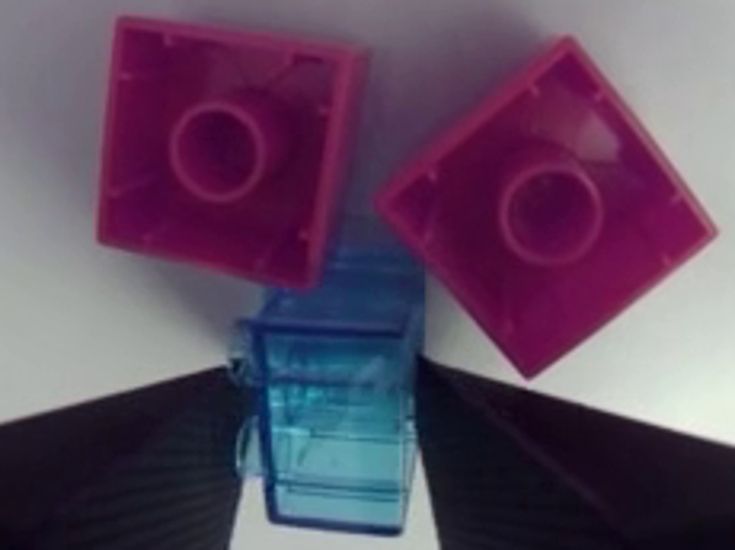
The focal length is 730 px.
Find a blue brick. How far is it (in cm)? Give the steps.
Position in the image: (333, 433)
Endpoints: (242, 380), (414, 390)
Span in pixels = √((414 - 242)² + (390 - 380)²) = 172 px
Actual span ≈ 2.2 cm
Depth = focal length · actual span / span in pixels = 730 · 2.2 / 172 = 9.3 cm
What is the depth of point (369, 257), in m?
0.109
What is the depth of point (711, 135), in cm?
10.1
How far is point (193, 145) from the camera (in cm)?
9.5
